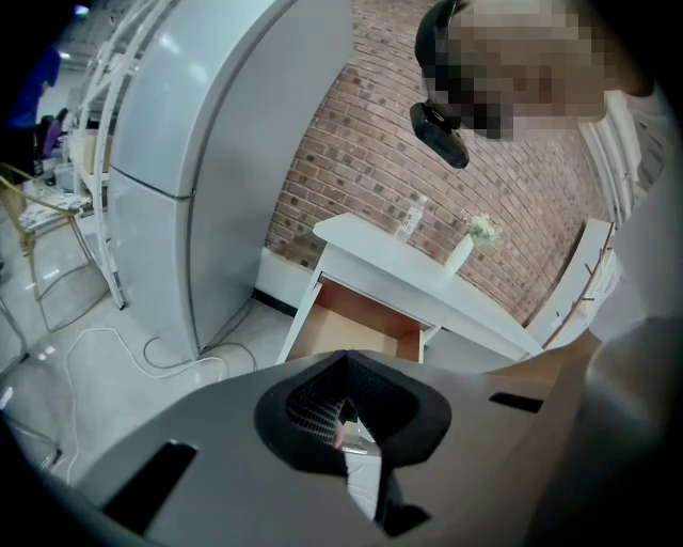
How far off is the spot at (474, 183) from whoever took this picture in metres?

About 0.635 meters

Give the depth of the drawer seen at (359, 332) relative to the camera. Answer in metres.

About 0.413 meters

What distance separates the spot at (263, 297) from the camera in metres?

About 0.935 meters

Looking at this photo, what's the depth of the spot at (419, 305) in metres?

About 0.312 meters

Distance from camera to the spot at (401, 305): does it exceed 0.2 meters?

Yes

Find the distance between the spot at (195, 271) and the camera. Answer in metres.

About 0.372 meters

